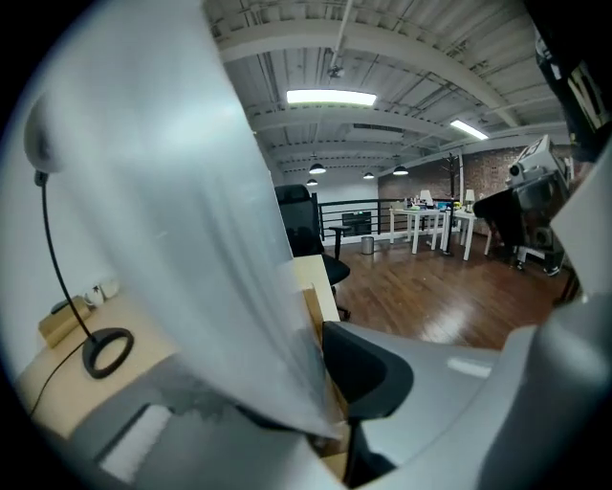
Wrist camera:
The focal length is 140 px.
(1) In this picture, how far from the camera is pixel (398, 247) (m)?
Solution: 2.563 m
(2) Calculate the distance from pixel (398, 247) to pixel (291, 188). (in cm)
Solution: 236.0 cm
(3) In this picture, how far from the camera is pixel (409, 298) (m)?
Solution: 1.224 m
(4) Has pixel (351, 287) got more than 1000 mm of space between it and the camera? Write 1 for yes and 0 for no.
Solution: 1
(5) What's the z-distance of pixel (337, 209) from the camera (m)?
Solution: 3.901 m
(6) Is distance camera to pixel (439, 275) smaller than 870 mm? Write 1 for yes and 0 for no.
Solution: 0
